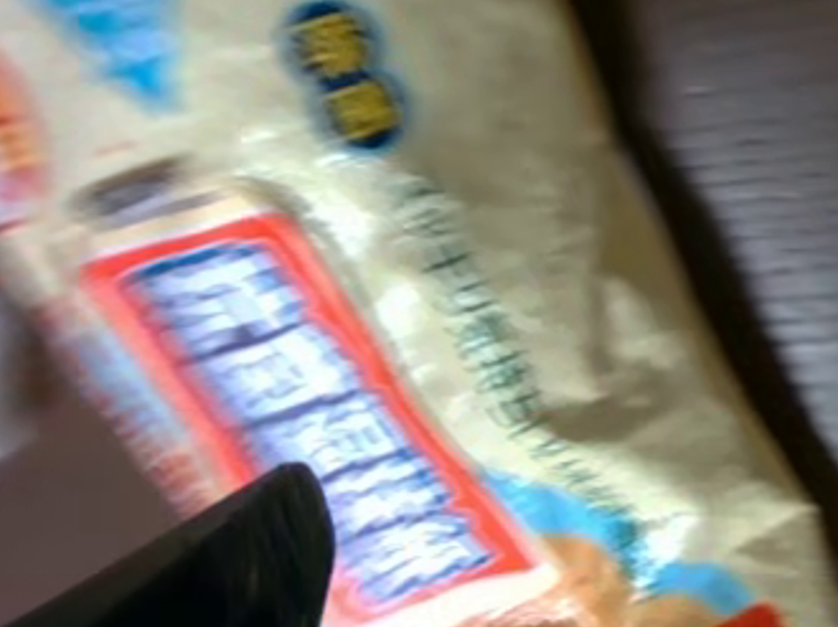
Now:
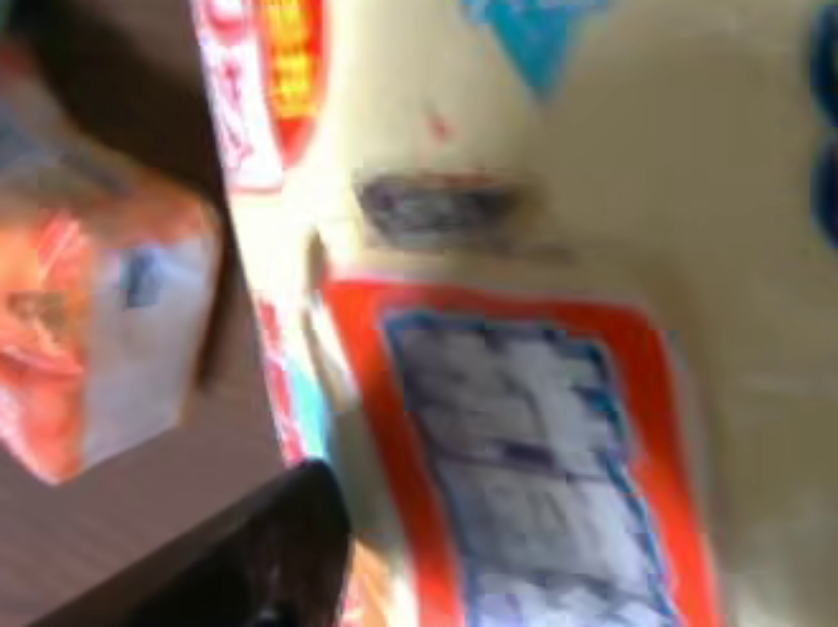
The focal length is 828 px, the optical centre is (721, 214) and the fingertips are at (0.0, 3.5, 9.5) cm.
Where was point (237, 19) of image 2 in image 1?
out of view
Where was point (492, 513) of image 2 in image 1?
[240, 384]
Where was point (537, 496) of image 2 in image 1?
[264, 357]
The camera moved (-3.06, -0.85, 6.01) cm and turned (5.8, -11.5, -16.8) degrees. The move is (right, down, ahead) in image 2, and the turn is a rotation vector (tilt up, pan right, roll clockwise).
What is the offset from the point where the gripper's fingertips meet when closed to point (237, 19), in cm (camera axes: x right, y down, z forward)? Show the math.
In image 1: out of view, so can't triangulate
Depth ≈ 9.2 cm
Right of the camera = (x - centre x) * depth / focal length = (237 - 721) * 9.2 / 828 = -5.4 cm
Down from the camera = (y - centre y) * depth / focal length = (19 - 214) * 9.2 / 828 = -2.2 cm
Offset = (right, down, depth) - fingertips = (-5.4, -2.2, 9.2) - (0.0, 3.5, 9.5) = (-5.4, -5.7, -0.3) cm
Would closing now pinch that exact spot? no
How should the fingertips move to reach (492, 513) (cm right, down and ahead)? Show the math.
In image 1: (240, 384)
Lens distortion: small
With the camera's turn undone = (240, 384) rotated by (-5.8, 11.5, 16.8) degrees = (397, 339)
Parallax in y = 339 - 513 = -174 px
Pixels from centre = 339 - 214 = 125 px
Depth = (focal length * move down - pixels from centre * move ahead) / parallax = (828 * (-0.85) - 125 * 6.01) / (-174) = (-703.8 - 751.25) / (-174) = -1455.05 / (-174) = 8.4 cm
Right of the camera = (x - centre x) * depth / focal length = (492 - 721) * 8.4 / 828 = -2.3 cm
Down from the camera = (y - centre y) * depth / focal length = (513 - 214) * 8.4 / 828 = 3.0 cm
Offset = (right, down, depth) - fingertips = (-2.3, 3.0, 8.4) - (0.0, 3.5, 9.5) = (-2.3, -0.5, -1.1) cm
Would closing now pinch that exact spot? maybe
